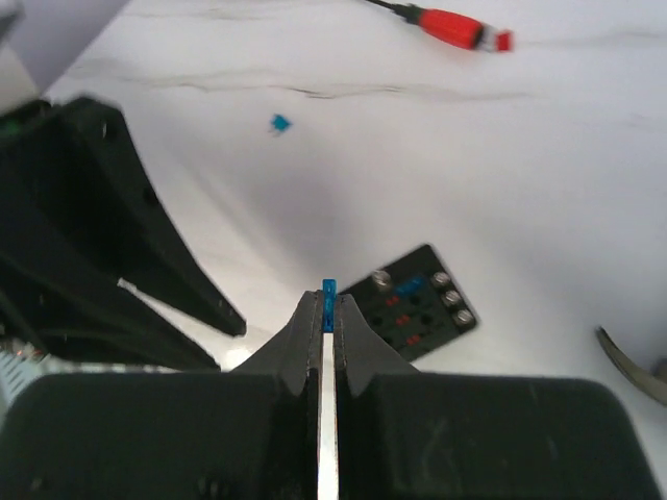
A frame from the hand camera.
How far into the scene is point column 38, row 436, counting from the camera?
about 3.0cm
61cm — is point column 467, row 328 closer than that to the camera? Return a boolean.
true
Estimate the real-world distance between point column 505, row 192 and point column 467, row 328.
about 10.3cm
